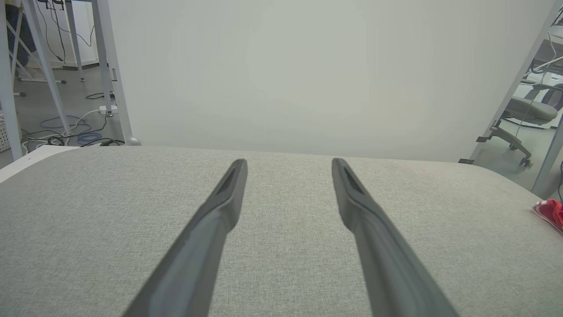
Between point column 244, row 55 and the office chair seen at column 523, row 110, the one closer to the camera is point column 244, row 55.
By my estimate, point column 322, row 118 is 68 centimeters from the camera.
Taking point column 272, row 219 as the reference, point column 338, row 36 is farther away by 28 centimeters.
The depth at point column 89, row 57 is 216 centimeters.
